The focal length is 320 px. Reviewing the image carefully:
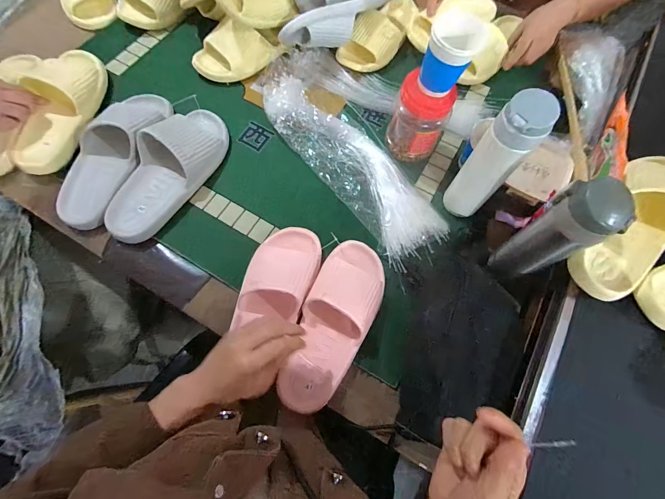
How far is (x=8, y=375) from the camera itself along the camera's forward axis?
1.431 ft

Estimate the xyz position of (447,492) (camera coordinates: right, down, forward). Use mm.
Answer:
(108, 228, 301)

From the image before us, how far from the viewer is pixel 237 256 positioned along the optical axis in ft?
1.744

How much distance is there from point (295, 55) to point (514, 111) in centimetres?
48.8

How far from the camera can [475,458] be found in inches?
11.02

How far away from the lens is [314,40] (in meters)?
0.626

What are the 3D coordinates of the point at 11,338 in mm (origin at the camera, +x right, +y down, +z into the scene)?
(-459, 128, 459)

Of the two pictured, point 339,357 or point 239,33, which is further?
point 239,33

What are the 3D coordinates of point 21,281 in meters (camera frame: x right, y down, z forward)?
(-0.517, 0.053, 0.532)

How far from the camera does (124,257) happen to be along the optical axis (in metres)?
0.537

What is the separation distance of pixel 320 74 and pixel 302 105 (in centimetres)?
13.2

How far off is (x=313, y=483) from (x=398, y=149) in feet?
1.726

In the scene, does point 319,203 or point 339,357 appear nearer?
point 339,357

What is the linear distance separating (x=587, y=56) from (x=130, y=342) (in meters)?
1.147

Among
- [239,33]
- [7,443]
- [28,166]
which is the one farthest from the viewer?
[239,33]

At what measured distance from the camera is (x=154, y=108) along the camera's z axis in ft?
1.924

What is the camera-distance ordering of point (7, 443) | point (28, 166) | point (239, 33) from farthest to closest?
1. point (239, 33)
2. point (28, 166)
3. point (7, 443)

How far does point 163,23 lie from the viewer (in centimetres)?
71.7

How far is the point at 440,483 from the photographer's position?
31.0 cm

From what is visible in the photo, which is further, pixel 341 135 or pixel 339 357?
pixel 341 135

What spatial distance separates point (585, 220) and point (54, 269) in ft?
2.968

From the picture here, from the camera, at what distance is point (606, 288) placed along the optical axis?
0.420m

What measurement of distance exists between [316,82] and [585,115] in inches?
22.25
